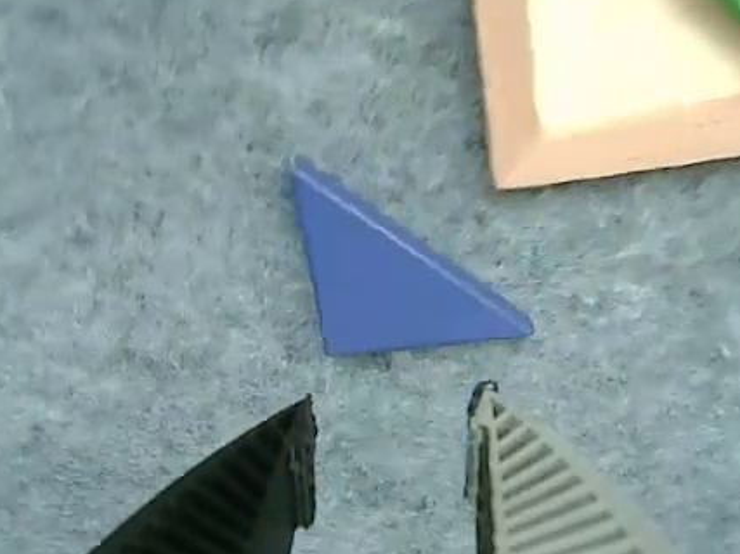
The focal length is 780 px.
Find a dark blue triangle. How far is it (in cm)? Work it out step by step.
Location: (385, 276)
Edge pixels: (337, 355), (419, 240)
Apparent size = √((419 − 337)² + (355 − 240)²) = 141 px
Physical size ≈ 3.3 cm
Distance from the camera = focal length × physical size ÷ apparent size = 780 × 3.3 ÷ 141 = 18.3 cm
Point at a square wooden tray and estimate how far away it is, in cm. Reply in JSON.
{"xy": [628, 146], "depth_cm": 15.3}
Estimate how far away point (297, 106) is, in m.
0.162
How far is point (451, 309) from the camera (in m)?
0.172
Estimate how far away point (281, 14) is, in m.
0.154
